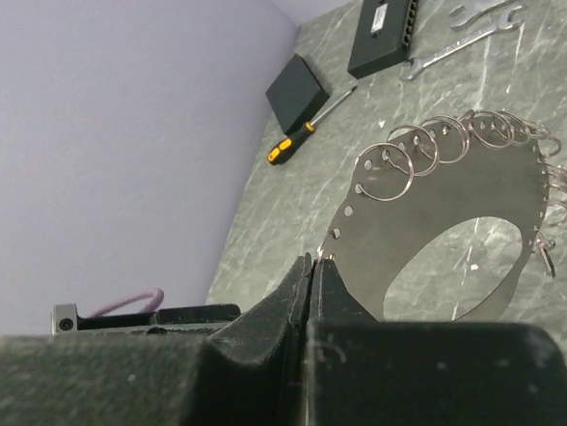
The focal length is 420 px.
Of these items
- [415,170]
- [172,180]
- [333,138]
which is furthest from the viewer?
[172,180]

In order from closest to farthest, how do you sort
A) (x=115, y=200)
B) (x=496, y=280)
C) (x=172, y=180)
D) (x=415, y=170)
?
(x=415, y=170) < (x=496, y=280) < (x=115, y=200) < (x=172, y=180)

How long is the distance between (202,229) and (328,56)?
0.39 m

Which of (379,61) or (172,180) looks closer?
(379,61)

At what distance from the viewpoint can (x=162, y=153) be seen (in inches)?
29.99

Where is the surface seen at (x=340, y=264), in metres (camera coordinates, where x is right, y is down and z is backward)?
(0.022, 0.019, -0.155)

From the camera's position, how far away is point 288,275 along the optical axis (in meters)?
0.12

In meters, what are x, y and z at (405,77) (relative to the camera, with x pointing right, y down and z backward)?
(0.170, -0.188, -0.566)

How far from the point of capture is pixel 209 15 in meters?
0.80

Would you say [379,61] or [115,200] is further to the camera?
[115,200]

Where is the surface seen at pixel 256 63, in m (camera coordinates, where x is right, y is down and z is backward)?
(-0.051, -0.303, -0.859)

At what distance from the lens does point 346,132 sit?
633 mm

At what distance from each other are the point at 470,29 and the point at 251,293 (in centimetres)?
49.6

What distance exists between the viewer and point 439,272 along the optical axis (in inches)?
16.72

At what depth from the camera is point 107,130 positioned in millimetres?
712

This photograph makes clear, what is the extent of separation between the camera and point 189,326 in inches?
8.82

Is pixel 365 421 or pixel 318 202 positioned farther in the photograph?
pixel 318 202

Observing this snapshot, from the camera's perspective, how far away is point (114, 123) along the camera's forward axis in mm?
718

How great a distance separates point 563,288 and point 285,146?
0.48 meters

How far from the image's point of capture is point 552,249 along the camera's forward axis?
0.34m

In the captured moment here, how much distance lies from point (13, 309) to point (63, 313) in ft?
1.75

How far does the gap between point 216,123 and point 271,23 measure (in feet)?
0.82

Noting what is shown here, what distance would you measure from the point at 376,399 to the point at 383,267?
0.14m
